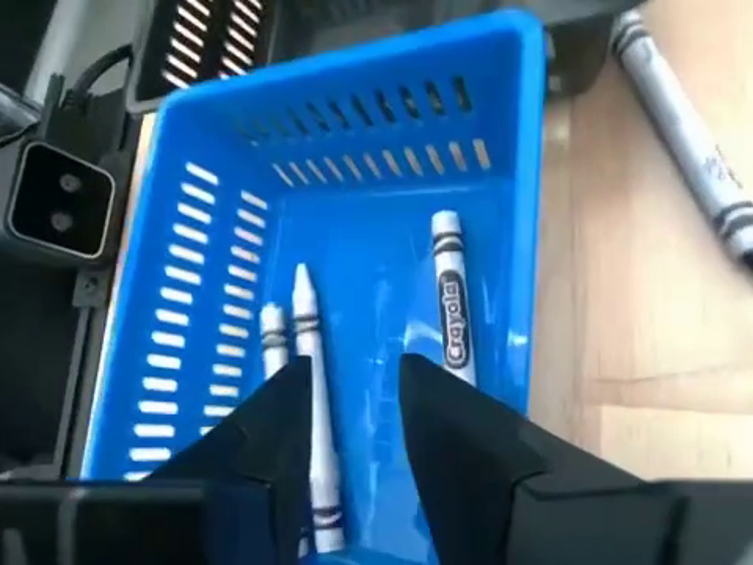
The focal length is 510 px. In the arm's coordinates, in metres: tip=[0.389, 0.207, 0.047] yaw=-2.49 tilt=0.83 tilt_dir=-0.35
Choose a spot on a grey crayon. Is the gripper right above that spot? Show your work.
Grey crayon: at (733, 214)
Spot straight below the gripper: (436, 392)
Offset right in the image ≈ 0.078 m
Offset up in the image ≈ 0.038 m
Image right, in the arm's axes = (cos(yaw), sin(yaw)) = (cos(-2.49), sin(-2.49)) = (-0.795, -0.606)
Image up, in the arm's axes = (-sin(yaw), cos(yaw)) = (0.606, -0.795)
Move = offset right * image right + offset up * image up = 0.078 * (-0.795, -0.606) + 0.038 * (0.606, -0.795) = (-0.039, -0.077) m
New position = tip + move = (0.389, 0.207) + (-0.039, -0.077) = (0.350, 0.130) m
Length of the move = sqrt((-0.039)^2 + (-0.077)^2) = 0.086 m
Lined up (within 0.02 m)? 0.086 >= 0.02, so no
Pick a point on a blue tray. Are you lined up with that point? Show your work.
Blue tray: at (314, 154)
Spot straight below the gripper: (436, 392)
Offset right in the image ≈ -0.027 m
Offset up in the image ≈ 0.076 m
Image right, in the arm's axes = (cos(yaw), sin(yaw)) = (cos(-2.49), sin(-2.49)) = (-0.795, -0.606)
Image up, in the arm's axes = (-sin(yaw), cos(yaw)) = (0.606, -0.795)
Move = offset right * image right + offset up * image up = -0.027 * (-0.795, -0.606) + 0.076 * (0.606, -0.795) = (0.068, -0.044) m
New position = tip + move = (0.389, 0.207) + (0.068, -0.044) = (0.457, 0.163) m
Length of the move = sqrt(0.068^2 + (-0.044)^2) = 0.081 m
Lined up (within 0.02 m)? 0.081 >= 0.02, so no
